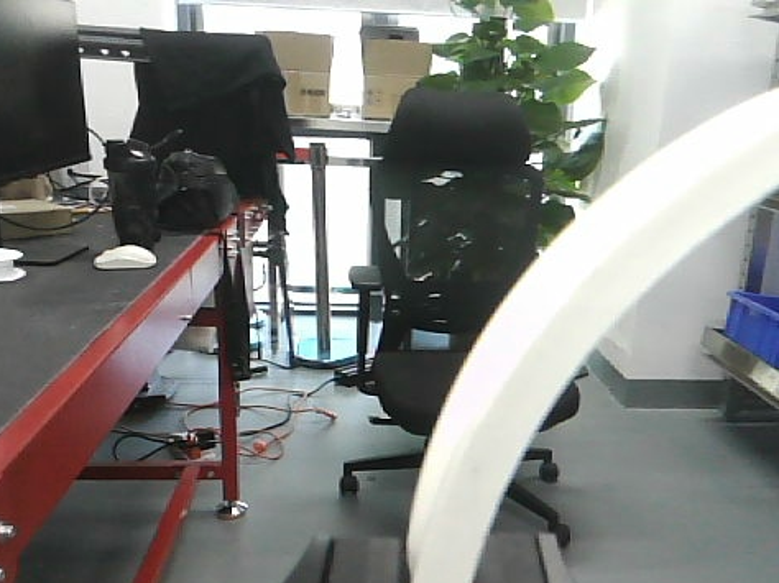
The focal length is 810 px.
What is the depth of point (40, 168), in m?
1.556
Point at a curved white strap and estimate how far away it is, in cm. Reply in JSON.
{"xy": [717, 171], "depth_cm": 7.9}
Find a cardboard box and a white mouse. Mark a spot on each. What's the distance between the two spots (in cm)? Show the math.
Cardboard box: at (303, 53), depth ≈ 284.2 cm
White mouse: at (129, 255), depth ≈ 147.4 cm
Gap across the image ≈ 88.7 cm
Depth gap = 284.2 - 147.4 = 136.8 cm
Total distance = √(gap across the image² + depth gap²) = √(88.7² + 136.8²) = 163.0 cm
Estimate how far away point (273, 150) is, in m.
2.210
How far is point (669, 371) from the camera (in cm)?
284.1
